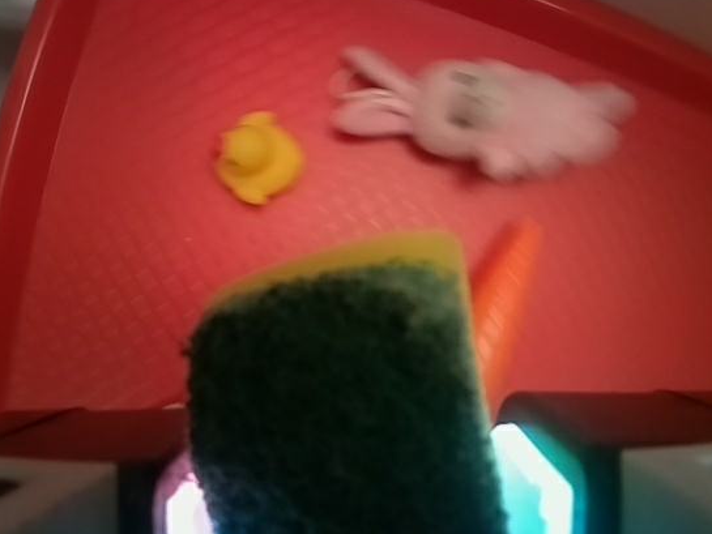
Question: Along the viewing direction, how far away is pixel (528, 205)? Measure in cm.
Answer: It's 20.5 cm away.

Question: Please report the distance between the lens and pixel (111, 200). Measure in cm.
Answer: Its depth is about 18.4 cm.

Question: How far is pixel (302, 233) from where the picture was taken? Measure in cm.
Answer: About 19.4 cm.

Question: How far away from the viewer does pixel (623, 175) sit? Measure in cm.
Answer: Maybe 21.1 cm.

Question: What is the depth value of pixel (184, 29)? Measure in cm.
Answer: That's 18.5 cm.

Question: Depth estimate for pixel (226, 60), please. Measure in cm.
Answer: 18.8 cm from the camera.

